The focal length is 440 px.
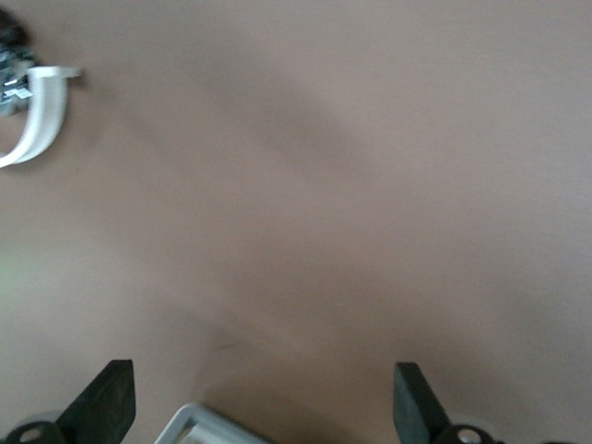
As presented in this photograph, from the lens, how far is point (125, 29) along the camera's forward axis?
0.333 m

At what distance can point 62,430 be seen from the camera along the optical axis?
0.375 feet

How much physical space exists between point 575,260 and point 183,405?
0.374 metres

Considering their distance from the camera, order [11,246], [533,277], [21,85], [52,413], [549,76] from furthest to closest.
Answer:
[52,413]
[11,246]
[21,85]
[533,277]
[549,76]

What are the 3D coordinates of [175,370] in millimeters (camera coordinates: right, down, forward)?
(-119, 147, 434)

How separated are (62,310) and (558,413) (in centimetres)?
46.0

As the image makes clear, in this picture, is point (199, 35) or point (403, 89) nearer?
point (403, 89)

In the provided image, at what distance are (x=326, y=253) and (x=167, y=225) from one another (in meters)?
0.140

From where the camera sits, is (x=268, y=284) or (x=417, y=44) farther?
(x=268, y=284)

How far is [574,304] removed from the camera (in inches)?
11.90

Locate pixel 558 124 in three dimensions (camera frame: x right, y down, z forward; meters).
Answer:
(0.161, -0.060, 0.271)

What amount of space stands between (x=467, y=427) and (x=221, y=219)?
0.915 feet

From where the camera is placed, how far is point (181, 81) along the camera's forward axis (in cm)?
33.3

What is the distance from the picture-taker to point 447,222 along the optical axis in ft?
1.015

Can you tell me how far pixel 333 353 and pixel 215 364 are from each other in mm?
118

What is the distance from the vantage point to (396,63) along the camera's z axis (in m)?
0.286

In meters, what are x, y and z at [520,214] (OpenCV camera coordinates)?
(0.149, -0.005, 0.293)

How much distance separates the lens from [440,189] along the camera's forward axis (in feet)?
0.996

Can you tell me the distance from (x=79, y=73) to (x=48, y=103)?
0.035 metres

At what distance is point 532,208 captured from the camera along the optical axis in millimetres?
291

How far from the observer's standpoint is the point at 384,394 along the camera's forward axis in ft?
1.220

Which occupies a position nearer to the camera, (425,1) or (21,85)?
(425,1)

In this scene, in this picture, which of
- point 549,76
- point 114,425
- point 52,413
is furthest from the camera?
point 52,413
